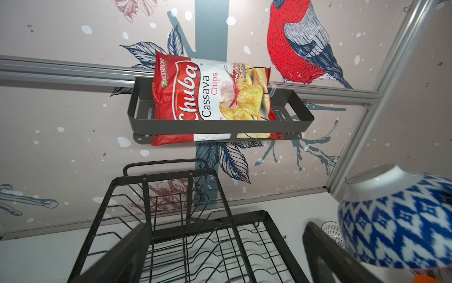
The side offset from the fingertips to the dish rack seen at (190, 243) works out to 0.093 meters left.
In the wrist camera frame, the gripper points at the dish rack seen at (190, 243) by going down.
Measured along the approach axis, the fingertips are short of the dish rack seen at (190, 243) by 0.214 meters.
